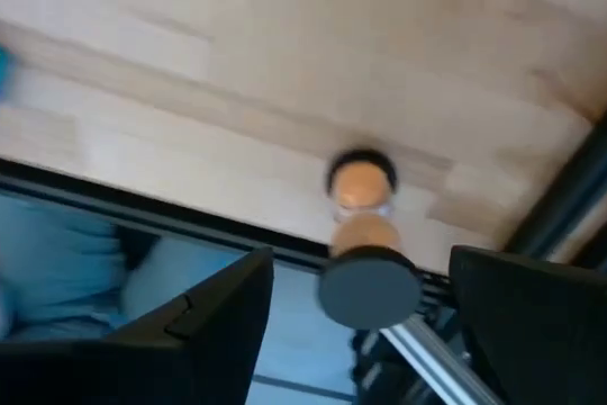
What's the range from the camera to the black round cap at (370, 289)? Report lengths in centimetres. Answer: 15.7 centimetres
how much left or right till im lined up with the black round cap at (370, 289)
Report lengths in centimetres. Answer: Right 0.5 centimetres
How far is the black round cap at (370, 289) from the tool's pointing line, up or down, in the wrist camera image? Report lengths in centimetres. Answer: Down 3.4 centimetres
